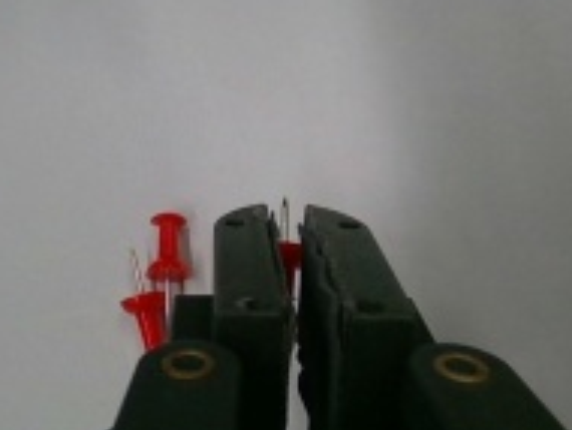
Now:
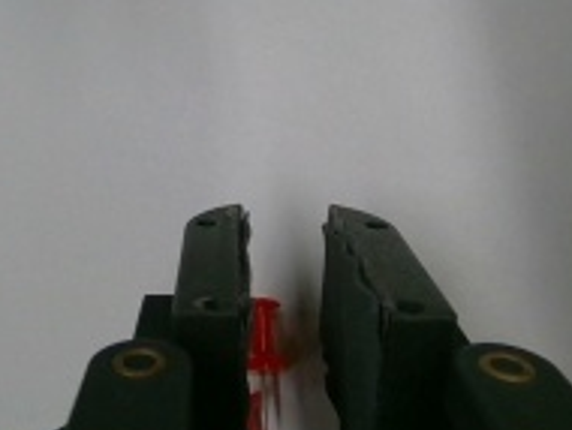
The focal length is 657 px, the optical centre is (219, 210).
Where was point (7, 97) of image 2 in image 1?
out of view
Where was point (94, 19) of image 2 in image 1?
[34, 1]
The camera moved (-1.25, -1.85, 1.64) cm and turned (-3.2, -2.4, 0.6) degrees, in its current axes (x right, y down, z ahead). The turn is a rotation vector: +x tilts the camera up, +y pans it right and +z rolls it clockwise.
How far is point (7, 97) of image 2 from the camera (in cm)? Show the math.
In image 1: out of view, so can't triangulate
Estimated depth ≈ 14.5 cm
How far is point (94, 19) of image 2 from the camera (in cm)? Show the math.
In image 1: (34, 1)
Lens distortion: small
With the camera's turn undone = (34, 1) rotated by (3.2, 2.4, -0.6) degrees = (58, -36)
Parallax in y = -36 - 19 = -55 px
Pixels from centre = -36 - 210 = -246 px
Depth = (focal length * move down - pixels from centre * move ahead) / parallax = (657 * (-1.85) - (-246) * 1.64) / (-55) = (-1215.45 - (-403.44)) / (-55) = -812.01 / (-55) = 14.8 cm
